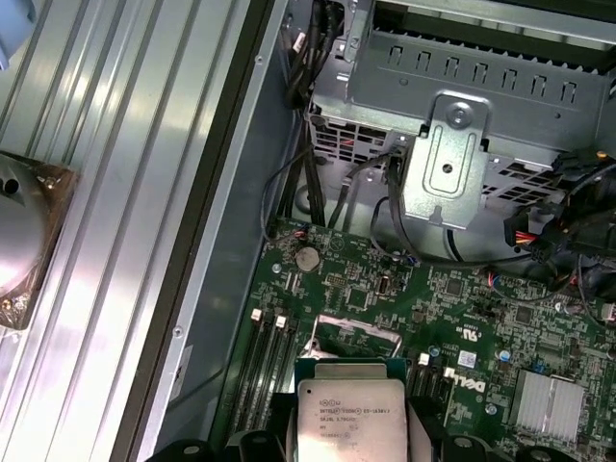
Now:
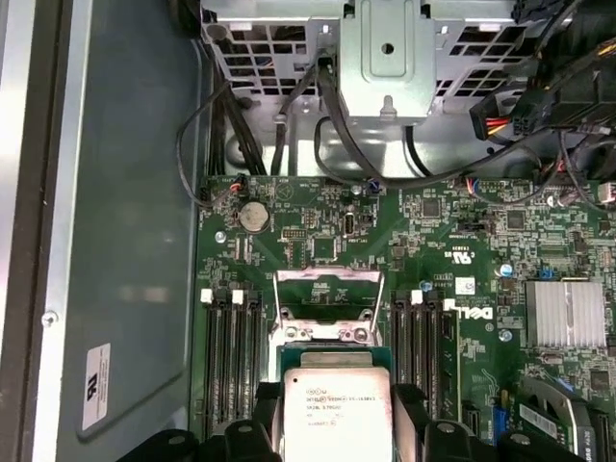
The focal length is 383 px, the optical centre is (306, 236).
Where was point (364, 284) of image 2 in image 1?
[384, 341]
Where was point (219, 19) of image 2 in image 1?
[323, 114]
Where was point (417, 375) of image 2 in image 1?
hidden
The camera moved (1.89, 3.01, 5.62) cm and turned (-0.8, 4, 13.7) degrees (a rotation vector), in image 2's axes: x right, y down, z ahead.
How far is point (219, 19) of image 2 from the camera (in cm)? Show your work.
In image 1: (323, 114)
Lens distortion: small
With the camera's turn undone = (323, 114) rotated by (0.8, -4, -13.7) degrees = (266, 111)
Shift in y = 111 − 19 = 92 px
Pixels from centre = 111 − 236 = -125 px
Depth = (focal length × move down − pixels from centre × move ahead) ÷ shift = (383 × 3.01 − (-125) × 5.62) ÷ 92 = (1152.83 − (-702.5)) ÷ 92 = 1855.33 ÷ 92 = 20.2 cm
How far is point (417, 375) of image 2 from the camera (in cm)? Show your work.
In image 1: hidden, so can't triangulate
Depth ≈ 25.1 cm
